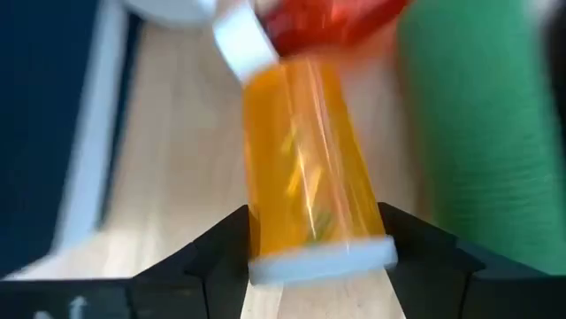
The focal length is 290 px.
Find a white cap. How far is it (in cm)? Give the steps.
Location: (242, 40)
Edges: (222, 54), (264, 31)
Size in the image = sqrt((264 - 222)^2 + (54 - 31)^2) = 48 px
Physical size: about 1.6 cm
Depth = focal length * physical size / size in the image = 290 * 1.6 / 48 = 9.7 cm
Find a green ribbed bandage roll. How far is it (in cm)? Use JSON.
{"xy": [480, 98], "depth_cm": 8.1}
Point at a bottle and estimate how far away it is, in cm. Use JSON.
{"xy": [319, 238], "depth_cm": 7.2}
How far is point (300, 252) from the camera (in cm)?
7.1
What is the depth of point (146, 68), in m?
0.135
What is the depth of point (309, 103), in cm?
8.5
